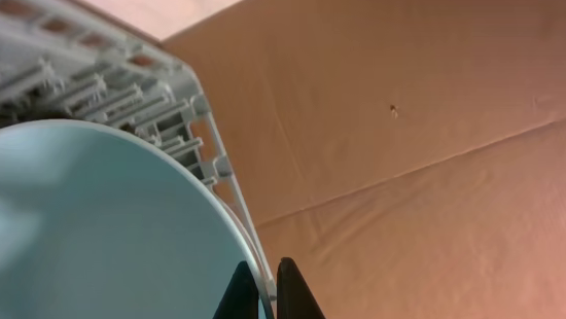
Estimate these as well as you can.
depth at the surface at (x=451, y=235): 58.3 centimetres
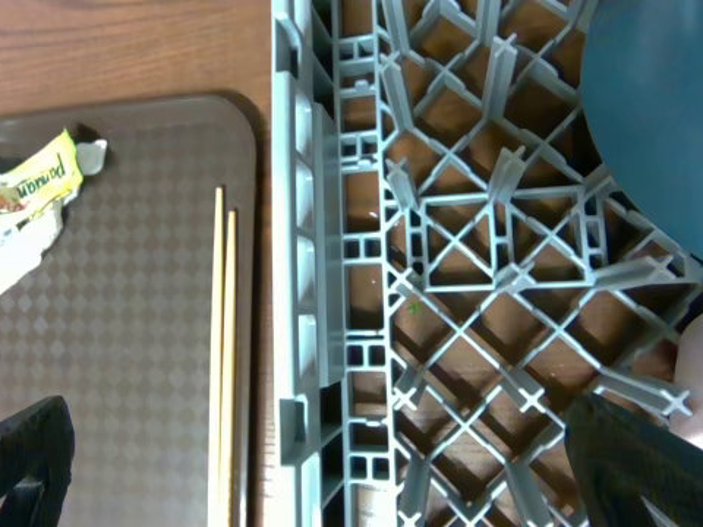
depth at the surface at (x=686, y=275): 26.6 centimetres
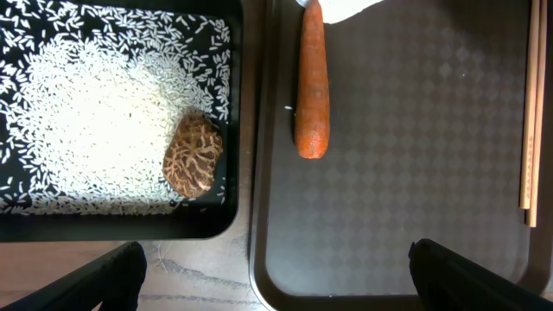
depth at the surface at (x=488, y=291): 6.3 centimetres
